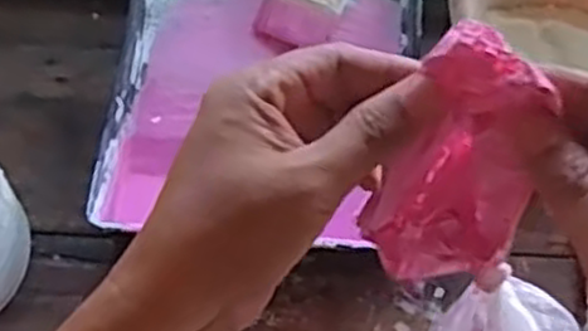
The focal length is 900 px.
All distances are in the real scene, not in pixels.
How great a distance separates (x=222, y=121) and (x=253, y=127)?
0.039ft

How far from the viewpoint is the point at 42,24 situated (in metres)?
0.943

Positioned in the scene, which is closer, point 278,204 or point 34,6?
point 278,204

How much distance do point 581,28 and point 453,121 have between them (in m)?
0.606

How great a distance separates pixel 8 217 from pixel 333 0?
37.4 centimetres

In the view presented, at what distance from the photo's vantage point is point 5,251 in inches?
30.14

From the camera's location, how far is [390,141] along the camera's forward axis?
33.2 centimetres

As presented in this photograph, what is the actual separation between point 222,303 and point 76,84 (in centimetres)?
63.6

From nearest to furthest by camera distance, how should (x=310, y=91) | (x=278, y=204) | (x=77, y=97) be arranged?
(x=278, y=204)
(x=310, y=91)
(x=77, y=97)

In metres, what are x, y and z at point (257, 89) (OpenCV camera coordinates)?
(-0.014, -0.028, 0.332)

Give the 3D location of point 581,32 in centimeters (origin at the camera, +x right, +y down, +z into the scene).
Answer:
(28.2, -13.1, 89.1)

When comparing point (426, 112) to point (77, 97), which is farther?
point (77, 97)

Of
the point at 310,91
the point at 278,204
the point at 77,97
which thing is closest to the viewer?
the point at 278,204

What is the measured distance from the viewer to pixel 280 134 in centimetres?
33.3

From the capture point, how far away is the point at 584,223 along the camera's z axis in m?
0.310

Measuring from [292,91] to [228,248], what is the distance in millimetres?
66

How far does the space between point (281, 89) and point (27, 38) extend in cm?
67.4

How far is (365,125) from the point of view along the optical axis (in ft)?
1.072

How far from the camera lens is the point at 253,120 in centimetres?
33.0

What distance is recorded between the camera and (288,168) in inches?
12.27

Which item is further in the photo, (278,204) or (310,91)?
(310,91)

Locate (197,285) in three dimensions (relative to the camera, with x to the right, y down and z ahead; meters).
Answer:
(-0.034, 0.042, 0.314)

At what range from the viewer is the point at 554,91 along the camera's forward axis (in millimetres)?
320
